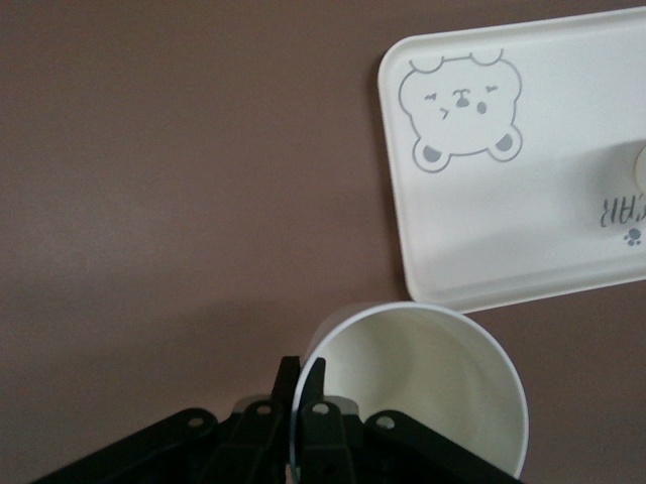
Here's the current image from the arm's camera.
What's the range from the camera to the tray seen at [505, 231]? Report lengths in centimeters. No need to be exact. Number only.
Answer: 32
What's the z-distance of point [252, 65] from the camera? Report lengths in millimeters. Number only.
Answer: 299
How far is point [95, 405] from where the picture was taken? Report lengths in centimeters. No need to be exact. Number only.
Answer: 31
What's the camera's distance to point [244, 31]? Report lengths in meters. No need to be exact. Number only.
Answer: 0.30
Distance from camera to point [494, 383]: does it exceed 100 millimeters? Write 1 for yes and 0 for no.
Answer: 1
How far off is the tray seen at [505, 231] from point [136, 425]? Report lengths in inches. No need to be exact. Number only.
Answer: 13
